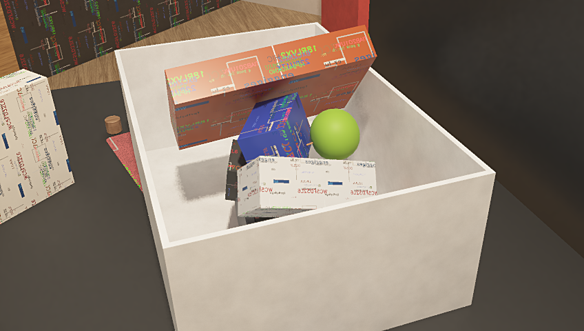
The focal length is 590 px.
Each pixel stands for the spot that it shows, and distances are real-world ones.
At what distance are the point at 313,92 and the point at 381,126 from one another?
132 millimetres

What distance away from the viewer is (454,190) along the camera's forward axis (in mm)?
709

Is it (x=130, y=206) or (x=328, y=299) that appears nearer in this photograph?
(x=328, y=299)

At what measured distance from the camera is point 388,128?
962 mm

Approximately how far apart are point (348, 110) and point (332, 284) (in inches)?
18.24

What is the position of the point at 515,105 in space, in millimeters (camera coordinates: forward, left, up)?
(1102, -414, 110)

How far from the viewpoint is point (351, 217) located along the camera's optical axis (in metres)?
0.676

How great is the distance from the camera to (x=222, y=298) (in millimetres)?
673

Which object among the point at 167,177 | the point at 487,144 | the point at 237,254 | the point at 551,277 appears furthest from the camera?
the point at 487,144

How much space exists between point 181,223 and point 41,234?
0.233 metres

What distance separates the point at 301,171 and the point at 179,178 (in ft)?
1.507

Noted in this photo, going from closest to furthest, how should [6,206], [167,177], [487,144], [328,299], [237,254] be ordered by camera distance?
[237,254] → [328,299] → [6,206] → [167,177] → [487,144]

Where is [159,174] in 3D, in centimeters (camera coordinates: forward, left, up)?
(113.6, 25.3, -1.6)

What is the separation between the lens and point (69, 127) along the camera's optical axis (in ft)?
4.310

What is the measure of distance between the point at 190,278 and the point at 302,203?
161mm

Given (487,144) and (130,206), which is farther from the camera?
(487,144)

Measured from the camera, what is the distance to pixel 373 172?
0.760m

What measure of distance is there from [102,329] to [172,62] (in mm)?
531

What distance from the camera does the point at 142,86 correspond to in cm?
113.9

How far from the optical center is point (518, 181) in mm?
1136

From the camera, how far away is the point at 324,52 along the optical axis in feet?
2.853

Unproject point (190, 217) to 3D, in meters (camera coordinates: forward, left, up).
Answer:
(1.017, 0.174, -0.089)

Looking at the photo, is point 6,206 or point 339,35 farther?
point 6,206
